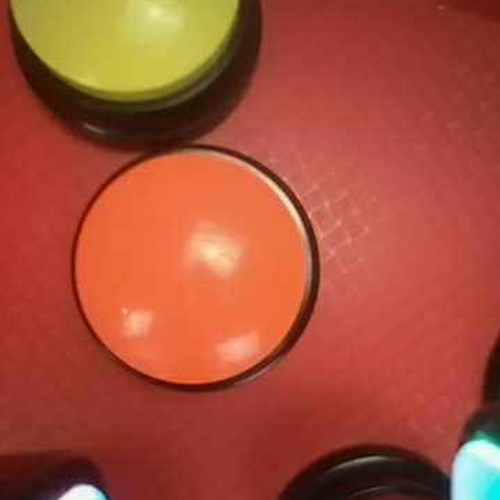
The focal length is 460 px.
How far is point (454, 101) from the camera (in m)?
0.185
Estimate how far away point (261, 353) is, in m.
0.152
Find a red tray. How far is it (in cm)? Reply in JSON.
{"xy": [472, 130], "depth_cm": 18.6}
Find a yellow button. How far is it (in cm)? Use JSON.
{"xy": [123, 34], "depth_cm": 13.8}
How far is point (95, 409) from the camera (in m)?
0.177
